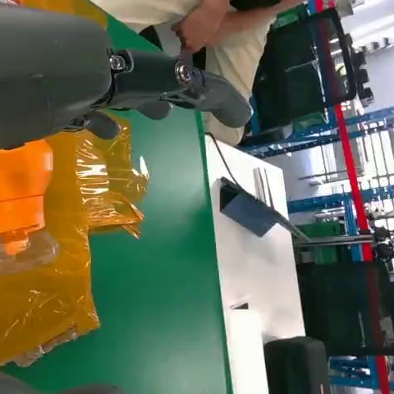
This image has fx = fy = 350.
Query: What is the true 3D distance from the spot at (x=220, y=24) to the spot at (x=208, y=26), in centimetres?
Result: Approx. 5.0 centimetres.
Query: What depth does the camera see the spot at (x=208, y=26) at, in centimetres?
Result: Approx. 85.5 centimetres.
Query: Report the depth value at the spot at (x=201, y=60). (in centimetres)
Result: Approx. 112.5 centimetres.
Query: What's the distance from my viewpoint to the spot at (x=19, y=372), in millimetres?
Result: Approx. 297 millimetres.
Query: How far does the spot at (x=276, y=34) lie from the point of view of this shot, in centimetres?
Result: Approx. 172.5 centimetres.
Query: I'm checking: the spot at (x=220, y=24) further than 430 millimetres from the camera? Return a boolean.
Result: True
